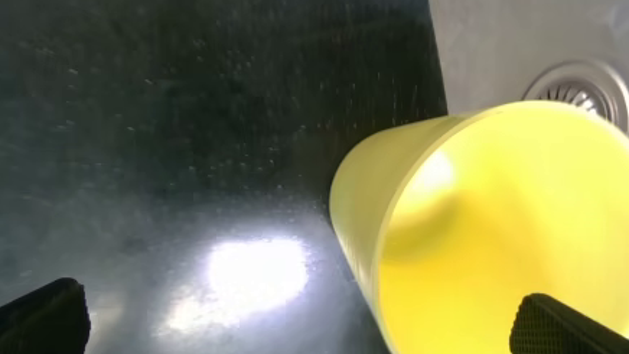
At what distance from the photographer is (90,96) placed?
182 millimetres

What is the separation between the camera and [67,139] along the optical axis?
0.597 feet

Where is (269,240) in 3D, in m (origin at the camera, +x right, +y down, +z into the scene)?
(-0.020, 0.028, 0.205)

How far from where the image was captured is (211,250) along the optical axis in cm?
19.9

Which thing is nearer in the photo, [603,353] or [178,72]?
[603,353]

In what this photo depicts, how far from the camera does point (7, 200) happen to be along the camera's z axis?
17.8 centimetres

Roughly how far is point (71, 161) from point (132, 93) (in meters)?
0.04

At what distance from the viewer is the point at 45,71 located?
0.581ft

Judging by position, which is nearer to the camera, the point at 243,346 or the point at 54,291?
the point at 54,291

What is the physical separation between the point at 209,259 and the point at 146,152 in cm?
5.3

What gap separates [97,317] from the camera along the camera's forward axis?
0.624ft

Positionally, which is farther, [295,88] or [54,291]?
[295,88]

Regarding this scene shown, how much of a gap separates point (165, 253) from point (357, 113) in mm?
103

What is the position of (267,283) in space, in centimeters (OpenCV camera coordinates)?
(-2.1, 4.7, 20.4)

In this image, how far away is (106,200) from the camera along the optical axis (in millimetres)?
188

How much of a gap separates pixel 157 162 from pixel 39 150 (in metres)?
0.05

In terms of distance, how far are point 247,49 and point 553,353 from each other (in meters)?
0.15

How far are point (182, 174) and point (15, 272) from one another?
7.9 cm

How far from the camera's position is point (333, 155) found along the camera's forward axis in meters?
0.21

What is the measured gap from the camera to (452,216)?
0.681 ft

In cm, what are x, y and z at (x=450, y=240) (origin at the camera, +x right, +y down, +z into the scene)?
(5.8, 2.7, 20.5)
